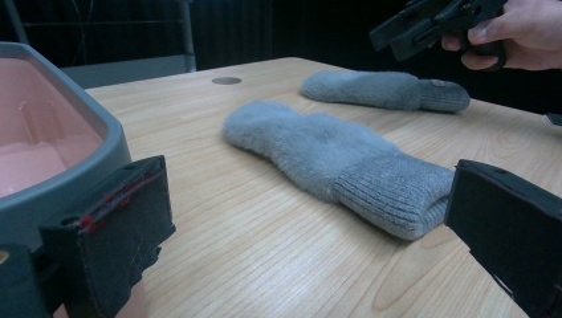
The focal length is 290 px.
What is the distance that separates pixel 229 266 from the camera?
0.159 meters

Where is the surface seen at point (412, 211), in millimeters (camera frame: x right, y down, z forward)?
(76, 30, 165)

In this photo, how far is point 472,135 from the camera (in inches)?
13.08

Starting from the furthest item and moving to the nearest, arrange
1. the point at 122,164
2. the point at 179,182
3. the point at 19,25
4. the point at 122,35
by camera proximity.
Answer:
the point at 122,35 > the point at 19,25 > the point at 179,182 > the point at 122,164

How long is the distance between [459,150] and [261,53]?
1.381 m

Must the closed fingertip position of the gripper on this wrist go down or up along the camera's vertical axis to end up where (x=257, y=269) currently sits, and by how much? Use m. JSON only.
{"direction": "down", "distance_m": 0.054}

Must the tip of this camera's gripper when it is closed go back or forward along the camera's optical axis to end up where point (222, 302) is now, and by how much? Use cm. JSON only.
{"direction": "forward", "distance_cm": 2.7}

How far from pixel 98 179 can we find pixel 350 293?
12.7 cm

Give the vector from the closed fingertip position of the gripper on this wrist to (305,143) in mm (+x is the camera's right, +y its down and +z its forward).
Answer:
(10, -20, 117)

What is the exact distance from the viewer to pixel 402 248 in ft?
0.580

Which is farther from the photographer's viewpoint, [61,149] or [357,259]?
[61,149]

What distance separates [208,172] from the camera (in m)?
0.242

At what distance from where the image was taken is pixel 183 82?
1.559 feet

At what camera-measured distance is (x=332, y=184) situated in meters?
0.204

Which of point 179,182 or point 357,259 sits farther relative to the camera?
point 179,182

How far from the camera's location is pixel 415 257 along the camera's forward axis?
17.0cm

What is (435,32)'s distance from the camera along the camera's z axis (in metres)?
0.279

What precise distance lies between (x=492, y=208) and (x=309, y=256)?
4.39 inches

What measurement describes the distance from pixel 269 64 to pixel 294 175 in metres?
0.443

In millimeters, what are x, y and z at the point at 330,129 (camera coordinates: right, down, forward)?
(44, -27, 254)

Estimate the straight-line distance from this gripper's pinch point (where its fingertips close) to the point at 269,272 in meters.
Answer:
0.072

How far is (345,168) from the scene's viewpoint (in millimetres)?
207

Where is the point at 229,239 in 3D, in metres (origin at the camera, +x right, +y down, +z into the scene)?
(-0.032, 0.049, 0.178)

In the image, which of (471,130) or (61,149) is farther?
(471,130)

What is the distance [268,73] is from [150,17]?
109.9cm

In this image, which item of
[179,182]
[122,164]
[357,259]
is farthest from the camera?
[179,182]

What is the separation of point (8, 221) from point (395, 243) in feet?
0.594
